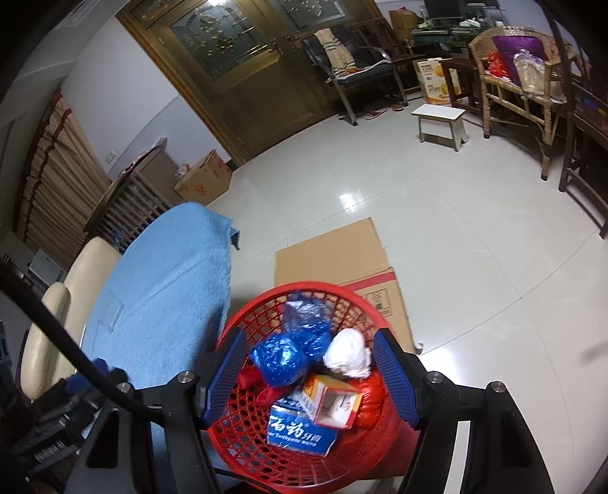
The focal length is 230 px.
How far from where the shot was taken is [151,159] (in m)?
1.784

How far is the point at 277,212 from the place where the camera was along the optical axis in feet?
4.895

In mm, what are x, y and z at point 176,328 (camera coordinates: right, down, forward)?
(-174, 83, 271)

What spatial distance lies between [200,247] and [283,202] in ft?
4.101

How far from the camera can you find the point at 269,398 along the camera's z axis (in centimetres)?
28.1

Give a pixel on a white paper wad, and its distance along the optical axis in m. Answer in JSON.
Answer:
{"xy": [348, 355], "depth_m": 0.255}

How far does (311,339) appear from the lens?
277 mm

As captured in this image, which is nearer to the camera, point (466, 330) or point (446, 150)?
point (466, 330)

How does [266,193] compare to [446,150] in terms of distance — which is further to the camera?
[266,193]

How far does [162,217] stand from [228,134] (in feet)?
6.653

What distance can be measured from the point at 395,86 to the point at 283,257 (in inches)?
91.86

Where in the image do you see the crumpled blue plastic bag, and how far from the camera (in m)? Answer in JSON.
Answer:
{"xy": [281, 359], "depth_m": 0.258}

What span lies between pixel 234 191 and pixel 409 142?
5.247 ft

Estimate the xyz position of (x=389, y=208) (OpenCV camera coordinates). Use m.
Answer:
(0.403, -0.289, 1.070)

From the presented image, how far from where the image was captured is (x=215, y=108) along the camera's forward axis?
1917 millimetres

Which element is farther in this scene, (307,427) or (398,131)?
(398,131)

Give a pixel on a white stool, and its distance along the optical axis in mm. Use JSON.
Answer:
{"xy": [441, 122], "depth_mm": 1003}

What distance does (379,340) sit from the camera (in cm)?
11.1

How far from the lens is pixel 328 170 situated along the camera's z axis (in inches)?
59.67

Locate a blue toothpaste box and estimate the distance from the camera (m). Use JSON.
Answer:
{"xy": [300, 433], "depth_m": 0.244}

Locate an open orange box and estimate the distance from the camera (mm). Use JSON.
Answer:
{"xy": [334, 403], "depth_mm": 239}

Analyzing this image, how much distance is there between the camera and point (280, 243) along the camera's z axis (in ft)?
4.275

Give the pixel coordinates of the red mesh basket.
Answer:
(304, 285)
